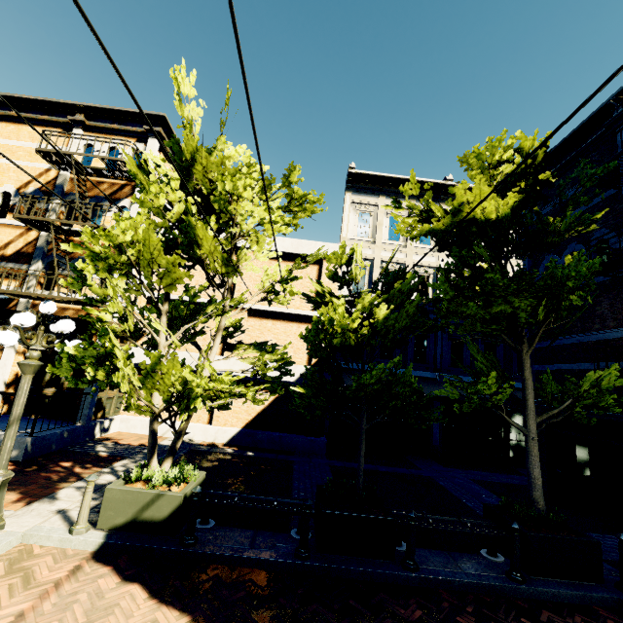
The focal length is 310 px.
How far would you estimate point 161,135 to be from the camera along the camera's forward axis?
12.6 metres

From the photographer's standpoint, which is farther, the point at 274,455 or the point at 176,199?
the point at 274,455

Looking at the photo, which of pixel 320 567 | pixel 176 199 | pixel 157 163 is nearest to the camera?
pixel 320 567

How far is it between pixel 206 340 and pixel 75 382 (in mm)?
8190

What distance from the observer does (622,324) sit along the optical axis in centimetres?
838

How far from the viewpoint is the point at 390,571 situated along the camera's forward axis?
5023 mm

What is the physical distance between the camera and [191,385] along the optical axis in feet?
16.2

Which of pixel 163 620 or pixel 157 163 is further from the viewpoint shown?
pixel 157 163

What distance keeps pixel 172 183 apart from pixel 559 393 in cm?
928

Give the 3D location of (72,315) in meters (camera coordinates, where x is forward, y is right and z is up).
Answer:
(11.12, -8.53, -0.16)

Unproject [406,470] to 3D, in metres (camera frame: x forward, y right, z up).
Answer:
(11.30, 3.44, -5.78)

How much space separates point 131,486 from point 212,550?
6.08ft

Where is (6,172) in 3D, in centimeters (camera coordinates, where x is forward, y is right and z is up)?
(1212, -1187, 540)

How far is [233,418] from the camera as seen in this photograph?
12961mm

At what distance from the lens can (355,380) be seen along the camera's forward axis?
5.31m

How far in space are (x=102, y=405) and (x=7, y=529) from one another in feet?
23.5

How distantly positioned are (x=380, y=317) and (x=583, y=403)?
4489 millimetres

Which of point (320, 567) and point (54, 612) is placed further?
point (320, 567)

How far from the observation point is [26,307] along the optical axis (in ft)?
36.1

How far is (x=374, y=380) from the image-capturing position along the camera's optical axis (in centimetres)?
549

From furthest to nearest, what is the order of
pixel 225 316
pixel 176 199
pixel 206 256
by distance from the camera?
pixel 225 316, pixel 206 256, pixel 176 199

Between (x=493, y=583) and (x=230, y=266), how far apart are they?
702 centimetres

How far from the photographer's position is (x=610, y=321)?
872cm
